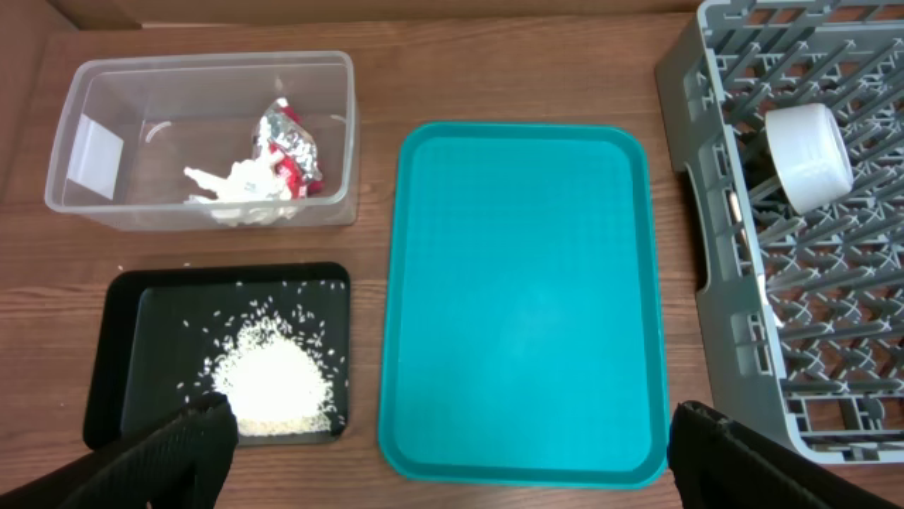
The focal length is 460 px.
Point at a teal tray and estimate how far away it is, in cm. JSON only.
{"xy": [523, 393], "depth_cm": 50.0}
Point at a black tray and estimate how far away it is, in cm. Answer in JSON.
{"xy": [151, 351], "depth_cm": 52.0}
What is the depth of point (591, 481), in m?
0.465
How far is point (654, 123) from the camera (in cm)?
59.4
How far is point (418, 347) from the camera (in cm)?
51.5
